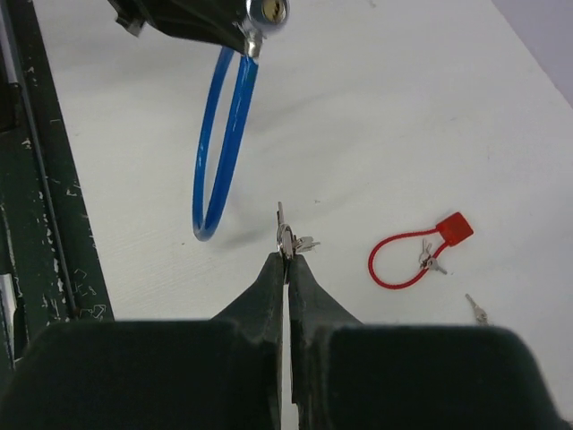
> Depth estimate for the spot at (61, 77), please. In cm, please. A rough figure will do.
48 centimetres.
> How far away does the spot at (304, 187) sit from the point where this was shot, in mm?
450 millimetres.
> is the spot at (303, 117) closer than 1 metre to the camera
Yes.
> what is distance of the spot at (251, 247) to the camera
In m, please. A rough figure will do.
0.42 metres.
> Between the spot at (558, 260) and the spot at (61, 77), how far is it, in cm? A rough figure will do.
71 centimetres.
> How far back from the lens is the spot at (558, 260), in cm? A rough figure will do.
44 centimetres.
